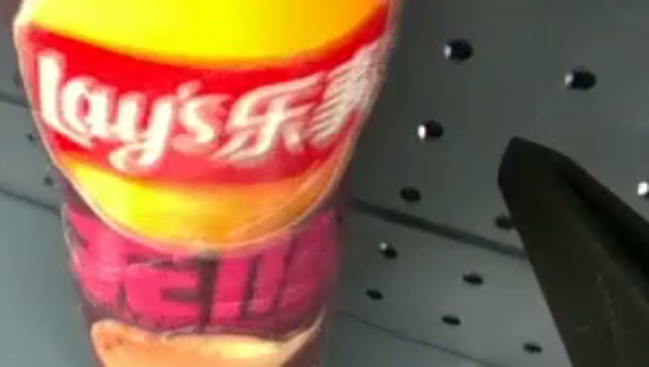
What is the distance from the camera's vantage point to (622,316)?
0.319 ft

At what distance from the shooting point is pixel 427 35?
0.538ft

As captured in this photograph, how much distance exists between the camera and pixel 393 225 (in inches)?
8.58

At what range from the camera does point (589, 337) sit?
105 millimetres

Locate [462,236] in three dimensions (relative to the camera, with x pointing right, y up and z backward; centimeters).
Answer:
(3.8, -1.5, -21.3)

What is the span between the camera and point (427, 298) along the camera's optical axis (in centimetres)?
24.0

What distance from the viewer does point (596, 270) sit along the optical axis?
4.03 inches

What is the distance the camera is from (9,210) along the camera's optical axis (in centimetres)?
27.5

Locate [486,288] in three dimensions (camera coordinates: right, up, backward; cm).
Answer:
(4.7, -3.2, -22.7)

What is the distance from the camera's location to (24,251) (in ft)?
0.874

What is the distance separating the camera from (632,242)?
0.103 meters

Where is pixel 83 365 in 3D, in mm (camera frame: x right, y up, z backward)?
(-87, -66, -244)
